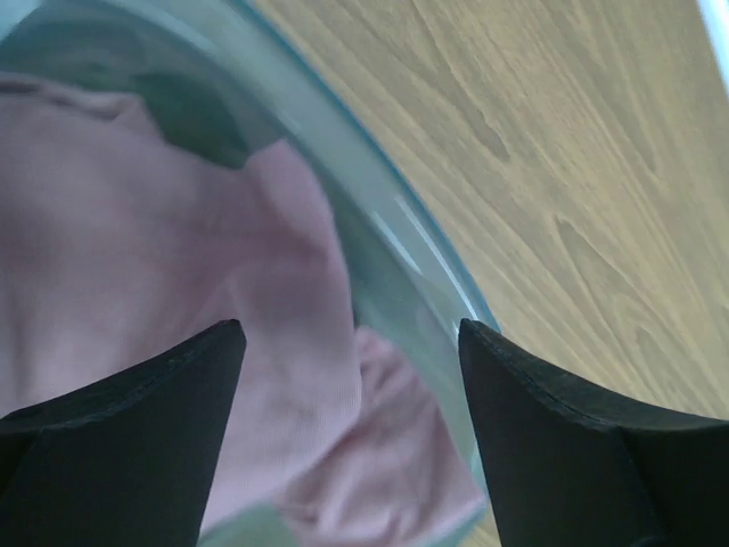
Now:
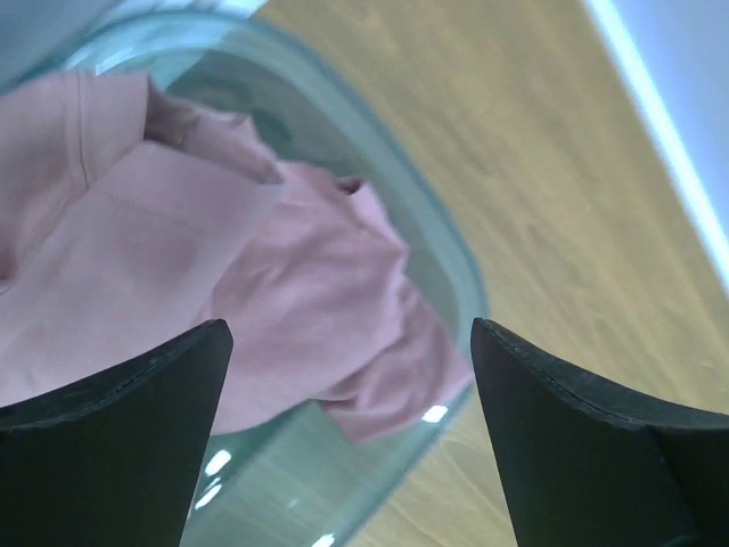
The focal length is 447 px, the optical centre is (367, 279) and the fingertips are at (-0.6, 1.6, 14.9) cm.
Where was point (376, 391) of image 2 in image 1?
[347, 506]
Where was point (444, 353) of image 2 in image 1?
[444, 460]
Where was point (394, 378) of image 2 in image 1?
[372, 488]
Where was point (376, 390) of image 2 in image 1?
[347, 502]
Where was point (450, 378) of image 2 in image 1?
[451, 499]
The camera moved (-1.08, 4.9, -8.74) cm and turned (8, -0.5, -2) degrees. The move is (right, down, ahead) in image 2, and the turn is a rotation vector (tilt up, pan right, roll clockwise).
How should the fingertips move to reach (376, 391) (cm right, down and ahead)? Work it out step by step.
Same point in image 1: (347, 506)
Lens distortion: small
Without the rotation = (347, 506) rotated by (-8, 0.5, 2) degrees = (340, 590)
Shift in y = 590 - 391 = 199 px
Pixels from centre = 590 - 279 = 311 px
Depth = (focal length × move down - pixels from centre × move ahead) / shift = (447 × 4.9 - 311 × (-8.74)) / 199 = (2190.3 - (-2718.14)) / 199 = 4908.44 / 199 = 24.7 cm
Right of the camera = (x - centre x) × depth / focal length = (376 - 367) × 24.7 / 447 = 0.5 cm
Down from the camera = (y - centre y) × depth / focal length = (391 - 279) × 24.7 / 447 = 6.2 cm
From the fingertips = (right, down, depth) - fingertips = (0.5, 6.2, 24.7) - (-0.6, 1.6, 14.9) = (1.1, 4.6, 9.8) cm
Would closing now pinch that exact spot? no
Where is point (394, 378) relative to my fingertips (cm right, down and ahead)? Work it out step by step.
Same point in image 1: (372, 488)
Lens distortion: small
Without the rotation = (372, 488) rotated by (-8, 0.5, 2) degrees = (367, 570)
Shift in y = 570 - 378 = 192 px
Pixels from centre = 570 - 279 = 291 px
Depth = (focal length × move down - pixels from centre × move ahead) / shift = (447 × 4.9 - 291 × (-8.74)) / 192 = (2190.3 - (-2543.34)) / 192 = 4733.64 / 192 = 24.7 cm
Right of the camera = (x - centre x) × depth / focal length = (394 - 367) × 24.7 / 447 = 1.5 cm
Down from the camera = (y - centre y) × depth / focal length = (378 - 279) × 24.7 / 447 = 5.5 cm
From the fingertips = (right, down, depth) - fingertips = (1.5, 5.5, 24.7) - (-0.6, 1.6, 14.9) = (2.1, 3.9, 9.8) cm
Would closing now pinch that exact spot? no
